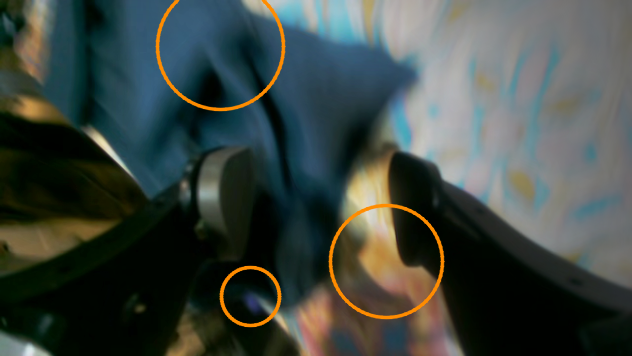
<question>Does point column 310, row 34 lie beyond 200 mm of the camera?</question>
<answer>no</answer>
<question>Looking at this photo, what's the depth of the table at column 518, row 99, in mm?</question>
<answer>That's 109 mm.</answer>
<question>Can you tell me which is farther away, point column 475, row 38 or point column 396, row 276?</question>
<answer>The farther one is point column 396, row 276.</answer>
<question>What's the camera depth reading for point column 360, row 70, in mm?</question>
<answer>143 mm, roughly.</answer>
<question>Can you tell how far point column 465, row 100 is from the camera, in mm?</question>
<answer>It's about 119 mm away.</answer>
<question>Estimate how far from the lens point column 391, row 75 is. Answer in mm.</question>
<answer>Looks like 135 mm.</answer>
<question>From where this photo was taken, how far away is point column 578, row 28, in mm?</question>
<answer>About 98 mm from the camera.</answer>
